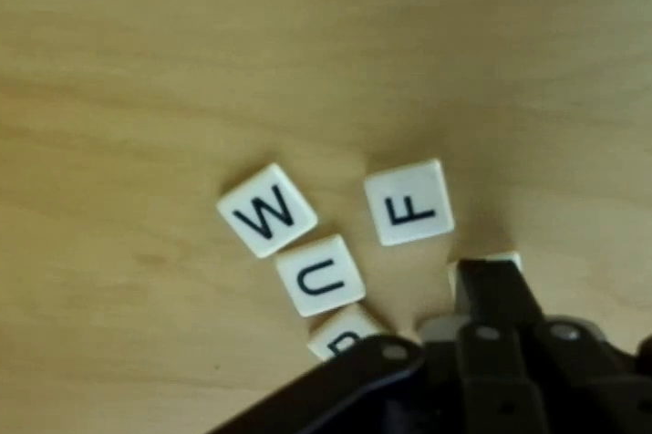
Q1. how wide would u say the tile at 408,202 is
Answer in millimetres.
A1. 19

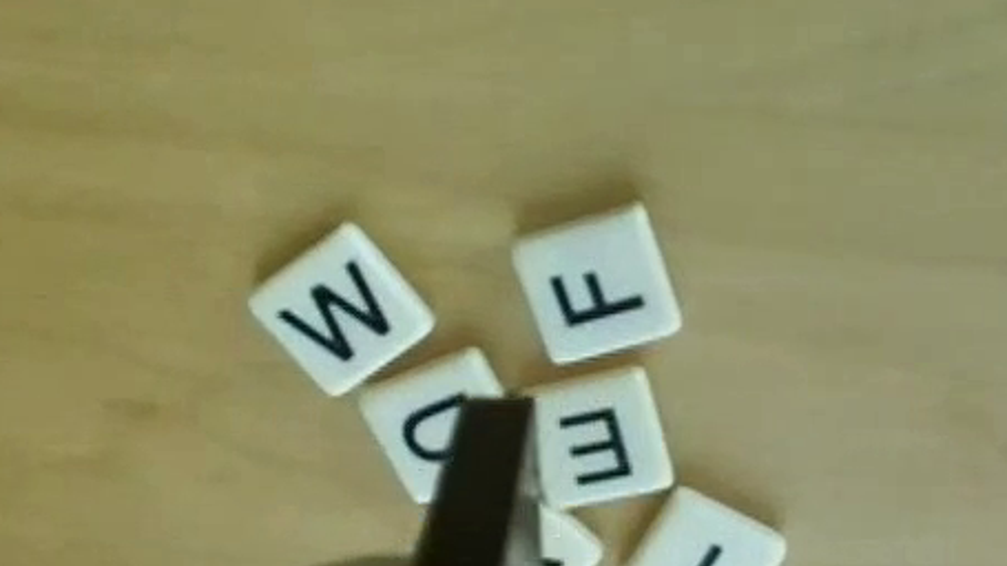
Q2. how wide would u say the handiest letter block at 337,308 is
Answer in millimetres.
A2. 19

